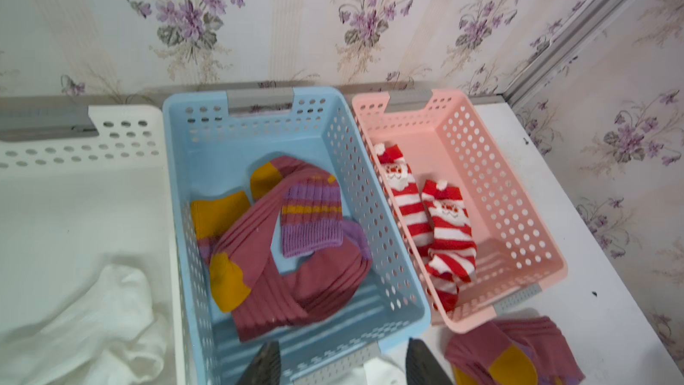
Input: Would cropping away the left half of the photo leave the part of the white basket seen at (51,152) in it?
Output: no
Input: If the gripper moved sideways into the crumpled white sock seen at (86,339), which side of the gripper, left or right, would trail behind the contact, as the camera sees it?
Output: right
